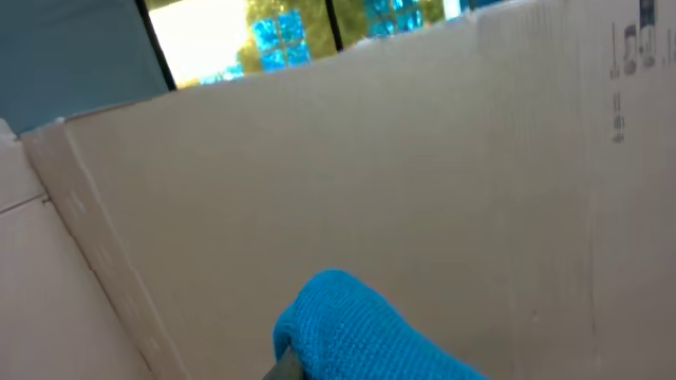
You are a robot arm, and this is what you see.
estimated depth of point (164, 55): 230.1 centimeters
farther item, point (327, 33) vs point (554, 268): point (327, 33)
point (499, 105) distance from viewpoint: 51.5 centimeters
distance from camera to point (576, 101): 51.1 centimeters
sensor-to-point (561, 129) distance: 52.1 centimeters
spatial distance point (561, 129) to point (499, 105): 10.6 centimeters
range to point (466, 204): 56.0 centimeters
